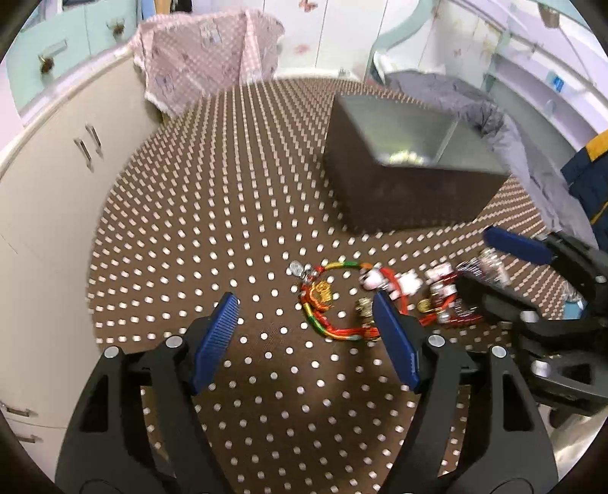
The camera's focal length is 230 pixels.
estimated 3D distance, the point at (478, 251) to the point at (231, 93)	15 inches
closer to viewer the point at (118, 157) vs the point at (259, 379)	the point at (259, 379)
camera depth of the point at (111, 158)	22 inches
